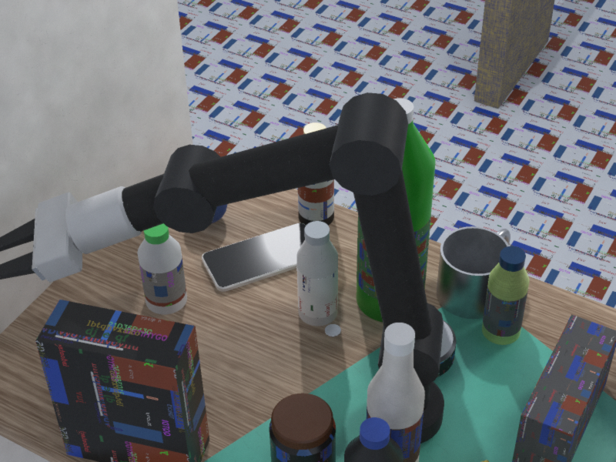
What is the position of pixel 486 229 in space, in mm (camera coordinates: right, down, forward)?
(228, -1, 1427)

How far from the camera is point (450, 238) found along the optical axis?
1427 mm

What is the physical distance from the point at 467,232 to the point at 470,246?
0.024 meters

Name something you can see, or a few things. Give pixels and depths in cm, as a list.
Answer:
- box (124,385): 115.7 cm
- phone (255,258): 149.7 cm

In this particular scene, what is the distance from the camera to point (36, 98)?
1.320 meters

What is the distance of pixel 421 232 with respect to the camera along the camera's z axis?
4.358 feet

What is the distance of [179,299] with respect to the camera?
143.2 centimetres

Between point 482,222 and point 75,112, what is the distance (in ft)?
5.547

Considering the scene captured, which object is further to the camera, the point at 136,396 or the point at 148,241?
the point at 148,241

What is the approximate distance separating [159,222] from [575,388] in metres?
0.488

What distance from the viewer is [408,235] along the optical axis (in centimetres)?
109.6

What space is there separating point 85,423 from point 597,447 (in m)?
0.579

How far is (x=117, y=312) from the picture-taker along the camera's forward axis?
46.09 inches

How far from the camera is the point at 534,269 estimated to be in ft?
9.121

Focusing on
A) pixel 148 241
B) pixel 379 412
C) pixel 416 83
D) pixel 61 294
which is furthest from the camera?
pixel 416 83

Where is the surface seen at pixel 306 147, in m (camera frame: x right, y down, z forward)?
(-0.002, -0.079, 1.060)

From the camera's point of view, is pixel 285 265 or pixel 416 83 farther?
pixel 416 83

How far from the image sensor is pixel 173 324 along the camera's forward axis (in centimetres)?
115.7
